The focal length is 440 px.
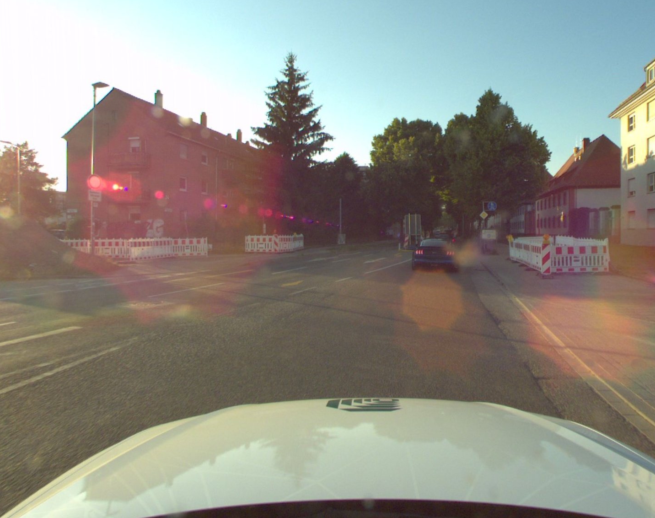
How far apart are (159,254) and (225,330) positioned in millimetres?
17936

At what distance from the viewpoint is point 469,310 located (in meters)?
8.93

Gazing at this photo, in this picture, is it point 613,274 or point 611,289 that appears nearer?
point 611,289

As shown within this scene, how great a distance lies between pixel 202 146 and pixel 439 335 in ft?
127

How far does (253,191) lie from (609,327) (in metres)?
47.5

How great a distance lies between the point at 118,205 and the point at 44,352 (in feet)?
112

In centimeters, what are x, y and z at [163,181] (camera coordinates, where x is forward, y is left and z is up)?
(3603, 1302, 616)

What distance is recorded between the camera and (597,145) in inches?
2182

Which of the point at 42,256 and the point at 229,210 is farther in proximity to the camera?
the point at 229,210

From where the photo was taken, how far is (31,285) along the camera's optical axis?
47.1 feet

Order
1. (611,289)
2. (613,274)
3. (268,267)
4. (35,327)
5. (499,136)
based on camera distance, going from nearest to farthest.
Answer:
(35,327) → (611,289) → (613,274) → (268,267) → (499,136)

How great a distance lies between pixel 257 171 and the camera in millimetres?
42534

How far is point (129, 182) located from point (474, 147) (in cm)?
2719

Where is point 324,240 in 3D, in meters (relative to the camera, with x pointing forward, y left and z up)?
(41.22, 0.18, 1.71)

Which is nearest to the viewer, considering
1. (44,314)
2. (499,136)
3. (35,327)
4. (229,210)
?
(35,327)

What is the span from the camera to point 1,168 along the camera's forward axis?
5469 centimetres

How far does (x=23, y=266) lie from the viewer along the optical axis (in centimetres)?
1780

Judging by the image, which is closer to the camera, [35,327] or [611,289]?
[35,327]

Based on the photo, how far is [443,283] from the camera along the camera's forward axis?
1346cm

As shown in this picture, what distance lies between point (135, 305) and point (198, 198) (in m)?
32.9

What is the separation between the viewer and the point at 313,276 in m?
15.3

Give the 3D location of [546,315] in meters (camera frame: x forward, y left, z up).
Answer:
(8.33, -4.21, -1.05)

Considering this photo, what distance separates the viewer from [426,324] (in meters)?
7.57
